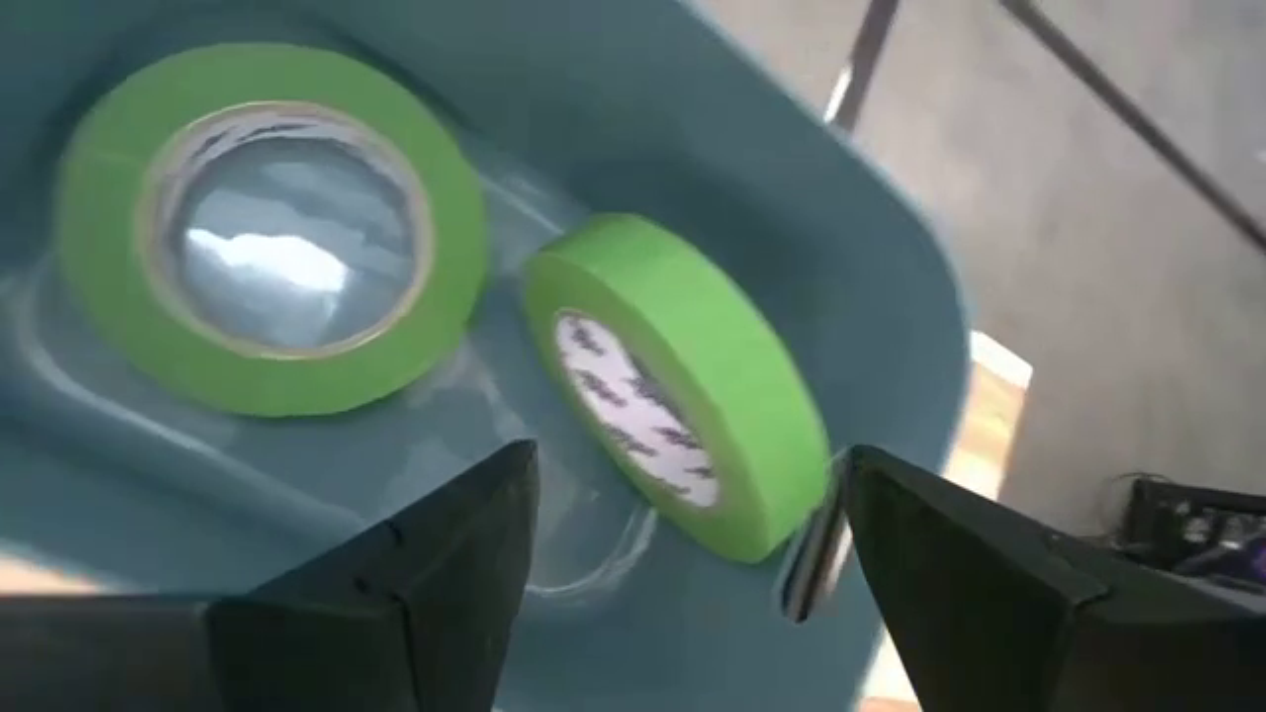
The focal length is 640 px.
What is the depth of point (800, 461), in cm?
16.9
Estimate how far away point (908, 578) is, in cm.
8.4
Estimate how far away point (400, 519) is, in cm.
7.5
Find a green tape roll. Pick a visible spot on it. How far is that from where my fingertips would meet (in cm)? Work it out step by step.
Where the fingertips would meet: at (697, 468), depth ≈ 10.9 cm
Green tape roll: at (669, 364), depth ≈ 16.2 cm
Forward = object depth − fingertip depth = 16.2 − 10.9 = 5.3 cm
Right of the fingertips ≈ -0.2 cm
Down from the fingertips ≈ -1.7 cm
Distance = √(forward² + right² + down²) = √(5.3² + (-0.2)² + (-1.7)²) = 5.6 cm
